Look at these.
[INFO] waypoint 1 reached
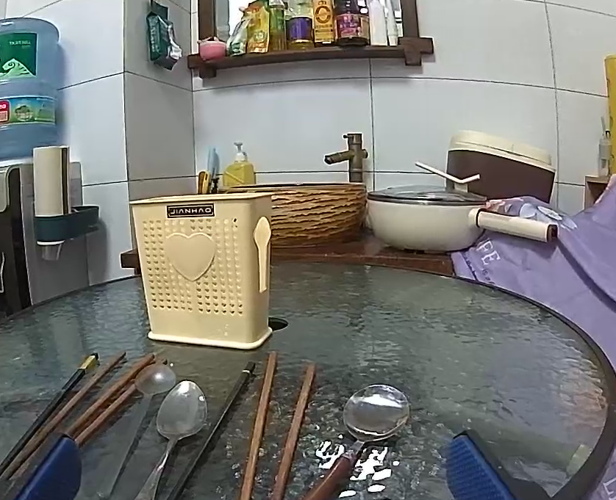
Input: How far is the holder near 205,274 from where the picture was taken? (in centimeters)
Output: Roughly 45.2 centimeters
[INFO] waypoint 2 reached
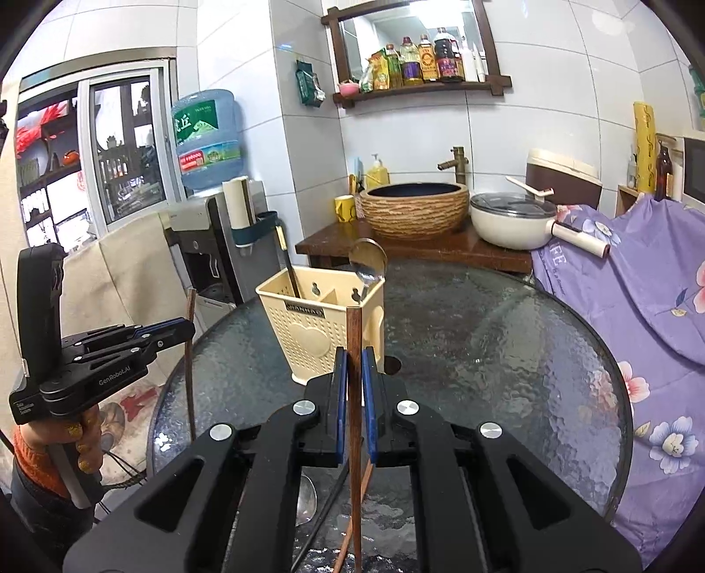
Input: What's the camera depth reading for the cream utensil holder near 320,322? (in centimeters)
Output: Roughly 28.2 centimeters
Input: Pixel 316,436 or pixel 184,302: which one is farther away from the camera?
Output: Pixel 184,302
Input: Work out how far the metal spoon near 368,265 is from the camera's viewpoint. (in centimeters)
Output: Roughly 28.5 centimeters
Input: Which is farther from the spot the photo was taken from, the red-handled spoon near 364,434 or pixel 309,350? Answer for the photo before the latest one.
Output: Pixel 309,350
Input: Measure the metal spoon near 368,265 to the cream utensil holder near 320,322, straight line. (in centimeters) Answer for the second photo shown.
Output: Roughly 7.8 centimeters
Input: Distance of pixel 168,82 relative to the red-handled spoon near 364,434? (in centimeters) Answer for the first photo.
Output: Roughly 128.4 centimeters
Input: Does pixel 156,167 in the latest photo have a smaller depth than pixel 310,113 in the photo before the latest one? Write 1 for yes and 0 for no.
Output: 1
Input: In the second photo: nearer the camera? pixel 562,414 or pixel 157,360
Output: Pixel 562,414
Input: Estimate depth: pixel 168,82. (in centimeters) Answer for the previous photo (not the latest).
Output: Roughly 129.4 centimeters
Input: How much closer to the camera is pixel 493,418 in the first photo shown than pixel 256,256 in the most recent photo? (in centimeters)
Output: 71.9 centimeters
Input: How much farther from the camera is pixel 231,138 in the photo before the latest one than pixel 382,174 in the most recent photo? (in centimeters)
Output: 34.0 centimeters
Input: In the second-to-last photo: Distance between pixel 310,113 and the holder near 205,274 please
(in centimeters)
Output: Roughly 105.1 centimeters
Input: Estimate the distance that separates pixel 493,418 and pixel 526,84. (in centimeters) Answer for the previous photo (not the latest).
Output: Roughly 125.5 centimeters
